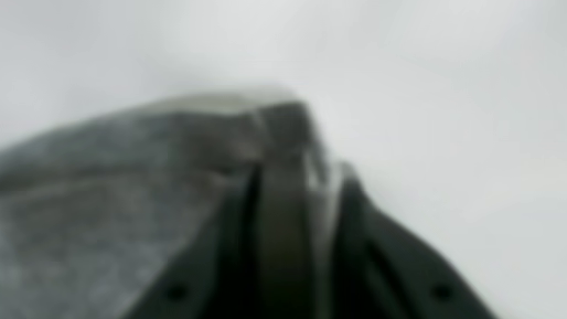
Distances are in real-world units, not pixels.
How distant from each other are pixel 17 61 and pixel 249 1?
5.4 cm

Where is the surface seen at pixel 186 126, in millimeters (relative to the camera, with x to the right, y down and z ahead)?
(-19, -6, 122)

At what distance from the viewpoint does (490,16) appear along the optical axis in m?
0.11

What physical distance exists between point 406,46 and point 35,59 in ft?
0.26

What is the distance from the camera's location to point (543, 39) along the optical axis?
104 millimetres

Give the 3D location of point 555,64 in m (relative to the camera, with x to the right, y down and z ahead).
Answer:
(0.046, -0.016, 0.103)

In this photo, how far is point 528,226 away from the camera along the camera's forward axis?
4.12 inches

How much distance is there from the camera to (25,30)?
13.5cm

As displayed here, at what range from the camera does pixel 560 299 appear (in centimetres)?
10.3

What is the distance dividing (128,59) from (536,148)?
8.1 cm

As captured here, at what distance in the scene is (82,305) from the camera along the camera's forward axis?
124 mm

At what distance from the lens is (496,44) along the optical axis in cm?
10.6

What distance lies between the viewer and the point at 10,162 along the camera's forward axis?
0.426ft

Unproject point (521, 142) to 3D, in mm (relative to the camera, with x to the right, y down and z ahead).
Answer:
(42, -3, 105)

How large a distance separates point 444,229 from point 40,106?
8.8 centimetres

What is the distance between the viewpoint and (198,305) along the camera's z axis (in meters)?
0.08
